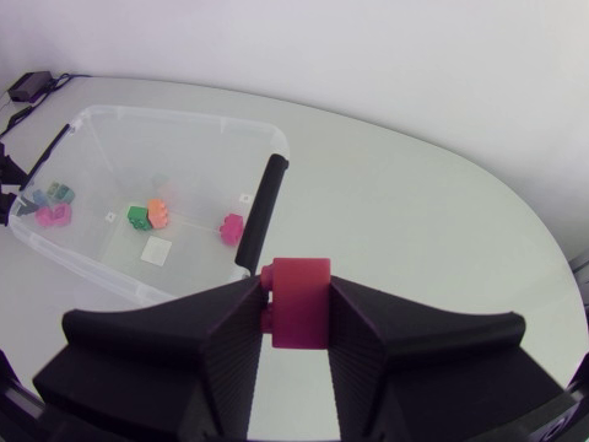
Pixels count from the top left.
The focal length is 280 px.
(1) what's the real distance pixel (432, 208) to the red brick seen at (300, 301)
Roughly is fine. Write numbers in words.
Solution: Forty-four centimetres
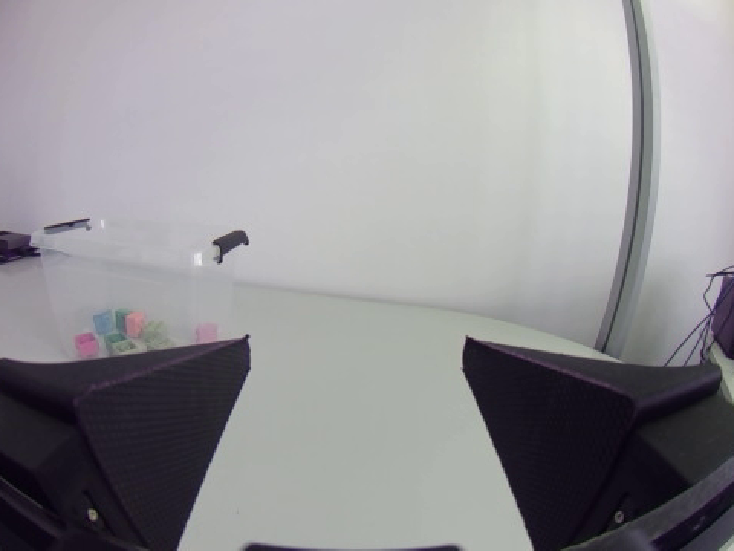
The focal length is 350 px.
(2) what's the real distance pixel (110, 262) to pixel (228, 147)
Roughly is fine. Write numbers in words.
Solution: Fifty-three centimetres
